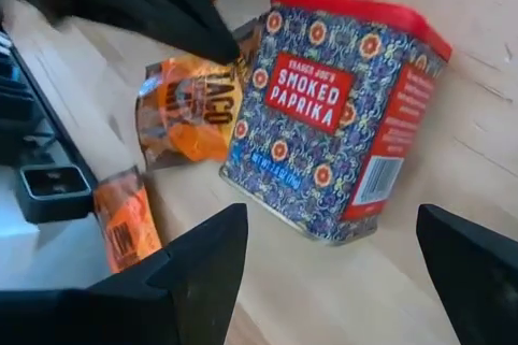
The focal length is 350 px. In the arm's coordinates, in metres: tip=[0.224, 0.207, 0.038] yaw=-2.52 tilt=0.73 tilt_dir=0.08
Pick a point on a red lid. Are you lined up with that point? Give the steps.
Red lid: at (394, 15)
Going straight down, the gripper lands at: (362, 210)
Gap right in the image ≈ 0.015 m
Gap up in the image ≈ 0.063 m
Image right, in the arm's axes = (cos(yaw), sin(yaw)) = (cos(-2.52), sin(-2.52)) = (-0.813, -0.582)
Image up, in the arm's axes = (-sin(yaw), cos(yaw)) = (0.582, -0.813)
Move = gap right * image right + gap up * image up = 0.015 * (-0.813, -0.582) + 0.063 * (0.582, -0.813) = (0.024, -0.060) m
New position = tip + move = (0.224, 0.207) + (0.024, -0.060) = (0.248, 0.147) m
Length of the move = sqrt(0.024^2 + (-0.060)^2) = 0.065 m
Lined up (within 0.02 m)? 0.065 >= 0.02, so no
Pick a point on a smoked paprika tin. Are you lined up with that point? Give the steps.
Smoked paprika tin: at (354, 54)
Going straight down, the gripper lands at: (362, 210)
Gap right in the image ≈ 0.001 m
Gap up in the image ≈ 0.053 m
Image right, in the arm's axes = (cos(yaw), sin(yaw)) = (cos(-2.52), sin(-2.52)) = (-0.813, -0.582)
Image up, in the arm's axes = (-sin(yaw), cos(yaw)) = (0.582, -0.813)
Move = gap right * image right + gap up * image up = 0.001 * (-0.813, -0.582) + 0.053 * (0.582, -0.813) = (0.030, -0.044) m
New position = tip + move = (0.224, 0.207) + (0.030, -0.044) = (0.254, 0.163) m
Length of the move = sqrt(0.030^2 + (-0.044)^2) = 0.053 m
Lined up (within 0.02 m)? 0.053 >= 0.02, so no
